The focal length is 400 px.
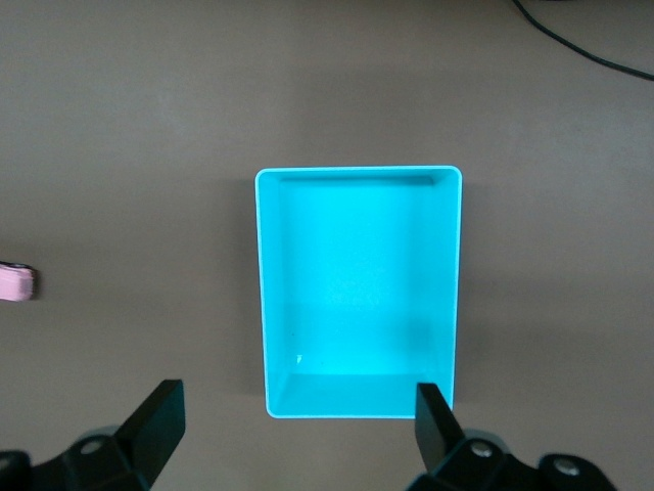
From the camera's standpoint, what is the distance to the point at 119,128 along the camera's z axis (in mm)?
560

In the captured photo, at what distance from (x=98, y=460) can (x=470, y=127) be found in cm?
55.0

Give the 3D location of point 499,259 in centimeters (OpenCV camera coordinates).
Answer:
(24.3, 1.7, 56.5)

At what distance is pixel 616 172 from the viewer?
21.20 inches

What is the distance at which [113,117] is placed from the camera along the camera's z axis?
0.56 metres

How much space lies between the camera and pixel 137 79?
548mm

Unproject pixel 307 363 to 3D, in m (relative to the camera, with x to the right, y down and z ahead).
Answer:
(-0.034, 0.177, 0.601)

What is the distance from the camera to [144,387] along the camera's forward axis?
62.3 centimetres

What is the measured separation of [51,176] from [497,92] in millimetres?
645

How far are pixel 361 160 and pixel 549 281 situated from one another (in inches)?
12.69

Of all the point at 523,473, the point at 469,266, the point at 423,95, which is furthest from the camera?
the point at 469,266

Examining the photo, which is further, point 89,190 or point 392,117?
point 89,190

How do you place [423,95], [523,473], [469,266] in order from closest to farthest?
[523,473]
[423,95]
[469,266]

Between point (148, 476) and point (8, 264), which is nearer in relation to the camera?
point (148, 476)

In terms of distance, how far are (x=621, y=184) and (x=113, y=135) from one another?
0.72 metres

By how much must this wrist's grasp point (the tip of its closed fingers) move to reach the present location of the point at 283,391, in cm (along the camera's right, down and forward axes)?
(-5.4, 14.3, 39.2)

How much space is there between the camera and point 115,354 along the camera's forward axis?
0.62 m

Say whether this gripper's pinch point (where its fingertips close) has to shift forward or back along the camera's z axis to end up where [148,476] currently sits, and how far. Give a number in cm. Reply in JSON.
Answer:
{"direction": "back", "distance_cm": 4.3}

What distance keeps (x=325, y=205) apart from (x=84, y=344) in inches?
17.26

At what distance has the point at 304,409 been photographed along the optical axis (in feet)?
1.69

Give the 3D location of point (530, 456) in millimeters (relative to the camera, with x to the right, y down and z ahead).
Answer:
(314, 326, 610)

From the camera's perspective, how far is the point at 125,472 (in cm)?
9.7

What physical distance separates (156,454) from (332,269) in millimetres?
455

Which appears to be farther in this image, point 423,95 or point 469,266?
point 469,266

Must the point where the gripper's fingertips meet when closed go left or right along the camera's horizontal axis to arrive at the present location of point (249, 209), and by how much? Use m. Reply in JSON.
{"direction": "left", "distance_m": 0.104}

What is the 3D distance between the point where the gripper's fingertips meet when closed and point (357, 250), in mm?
413

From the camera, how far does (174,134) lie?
558mm
